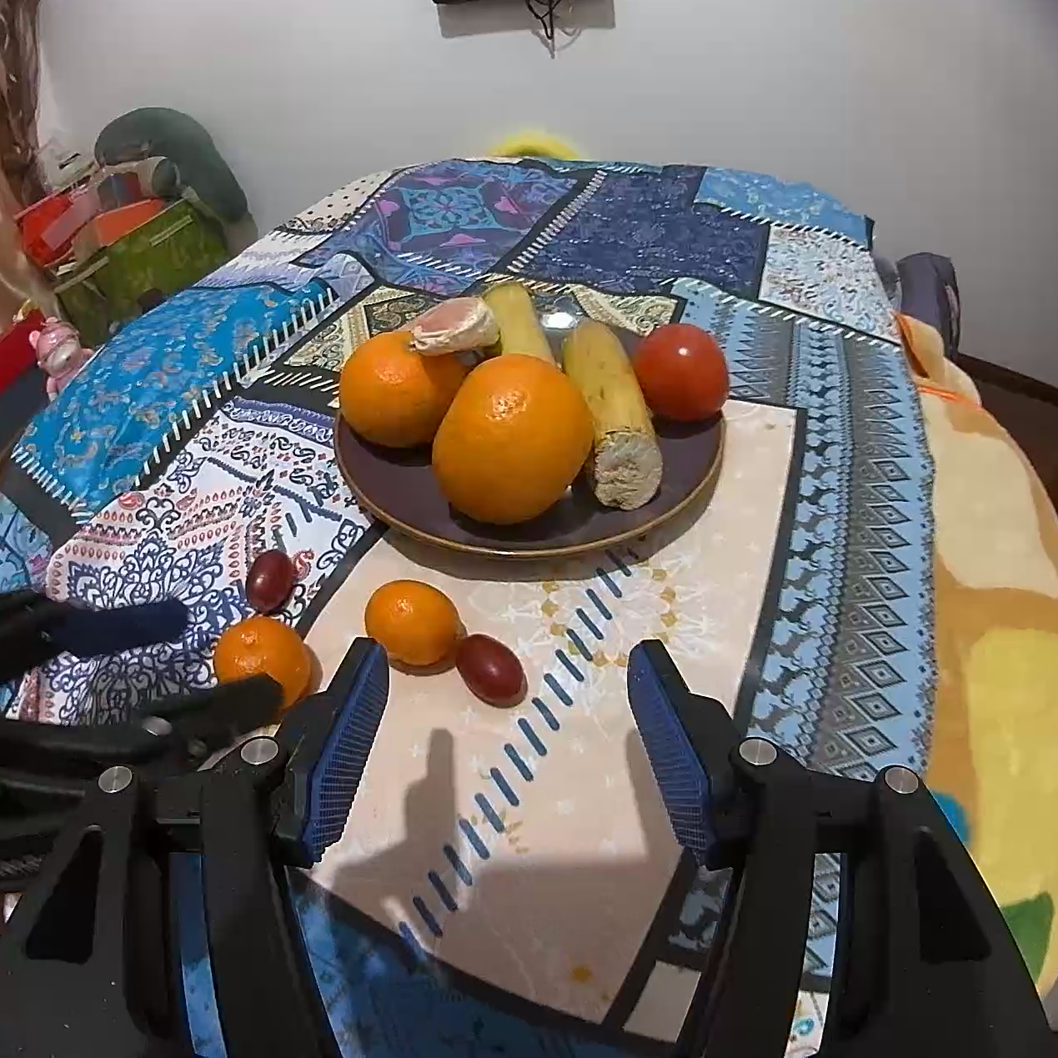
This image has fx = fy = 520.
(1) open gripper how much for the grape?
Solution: 1.9 cm, roughly.
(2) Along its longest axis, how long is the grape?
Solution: I make the grape about 2.8 cm.
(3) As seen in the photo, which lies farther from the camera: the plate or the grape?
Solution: The plate lies farther out.
